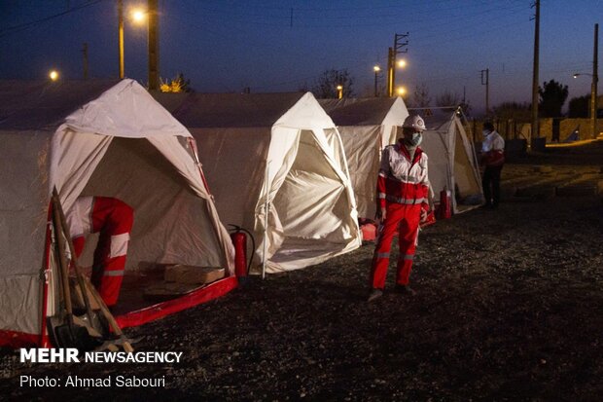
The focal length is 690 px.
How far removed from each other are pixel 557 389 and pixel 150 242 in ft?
18.3

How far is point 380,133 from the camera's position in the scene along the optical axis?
41.7 feet

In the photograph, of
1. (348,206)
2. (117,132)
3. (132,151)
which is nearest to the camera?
(117,132)

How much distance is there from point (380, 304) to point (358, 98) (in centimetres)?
748

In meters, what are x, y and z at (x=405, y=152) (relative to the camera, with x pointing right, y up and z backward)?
(1.13, 0.53, -7.49)

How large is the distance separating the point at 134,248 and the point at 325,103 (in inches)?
267

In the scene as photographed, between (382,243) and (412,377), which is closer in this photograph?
(412,377)

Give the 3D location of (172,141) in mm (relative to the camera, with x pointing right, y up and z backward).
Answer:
(-1385, 638, -7387)

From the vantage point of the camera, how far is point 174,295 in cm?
727

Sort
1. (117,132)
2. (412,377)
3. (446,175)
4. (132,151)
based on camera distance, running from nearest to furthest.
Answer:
(412,377)
(117,132)
(132,151)
(446,175)

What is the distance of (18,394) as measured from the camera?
16.1 ft

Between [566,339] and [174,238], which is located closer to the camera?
[566,339]

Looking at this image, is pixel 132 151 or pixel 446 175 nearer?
pixel 132 151

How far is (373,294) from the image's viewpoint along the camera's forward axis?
740 cm

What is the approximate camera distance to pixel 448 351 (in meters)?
5.74

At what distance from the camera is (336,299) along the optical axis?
297 inches

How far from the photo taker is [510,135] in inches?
1766

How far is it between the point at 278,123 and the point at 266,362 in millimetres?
4106

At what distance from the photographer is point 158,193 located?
28.8ft

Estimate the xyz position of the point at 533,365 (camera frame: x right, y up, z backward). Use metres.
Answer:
(1.82, -1.29, -5.39)

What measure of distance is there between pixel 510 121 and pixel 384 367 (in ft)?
135

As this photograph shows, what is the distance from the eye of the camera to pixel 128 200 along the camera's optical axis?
29.3 feet

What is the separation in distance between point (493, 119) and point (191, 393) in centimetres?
4351
